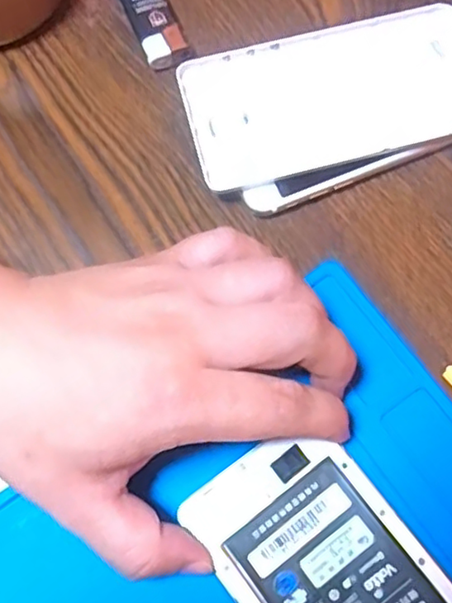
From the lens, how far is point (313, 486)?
249mm

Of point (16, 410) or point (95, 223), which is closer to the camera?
point (16, 410)

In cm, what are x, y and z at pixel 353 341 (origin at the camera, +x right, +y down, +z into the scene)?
(5.7, 1.8, 27.3)

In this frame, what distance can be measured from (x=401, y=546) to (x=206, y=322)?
0.385 ft

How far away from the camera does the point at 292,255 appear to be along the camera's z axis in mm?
289

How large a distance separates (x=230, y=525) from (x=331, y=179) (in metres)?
0.160

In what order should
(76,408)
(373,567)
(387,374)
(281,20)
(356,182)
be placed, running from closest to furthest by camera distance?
(76,408), (373,567), (387,374), (356,182), (281,20)

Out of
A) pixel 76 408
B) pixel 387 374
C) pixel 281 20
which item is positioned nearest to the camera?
pixel 76 408

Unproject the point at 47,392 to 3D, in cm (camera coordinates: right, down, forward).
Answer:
(-6.2, 3.2, 21.8)

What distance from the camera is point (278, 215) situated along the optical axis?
0.293m

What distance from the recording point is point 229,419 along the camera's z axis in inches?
8.53

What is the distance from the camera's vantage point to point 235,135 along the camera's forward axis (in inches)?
11.81

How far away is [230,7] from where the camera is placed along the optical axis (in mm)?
333

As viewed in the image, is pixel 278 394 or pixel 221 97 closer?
pixel 278 394

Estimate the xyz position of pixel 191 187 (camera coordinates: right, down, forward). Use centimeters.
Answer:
(-1.7, -5.5, 30.3)

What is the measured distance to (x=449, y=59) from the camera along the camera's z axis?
0.302 meters

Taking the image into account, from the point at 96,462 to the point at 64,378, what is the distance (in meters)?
0.031

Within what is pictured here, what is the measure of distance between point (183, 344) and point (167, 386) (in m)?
0.017

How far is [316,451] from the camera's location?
0.821 ft

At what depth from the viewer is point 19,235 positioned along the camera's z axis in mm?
302

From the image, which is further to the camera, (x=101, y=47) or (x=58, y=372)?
(x=101, y=47)

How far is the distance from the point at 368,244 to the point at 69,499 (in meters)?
0.168

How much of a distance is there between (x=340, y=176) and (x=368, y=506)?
0.485 feet
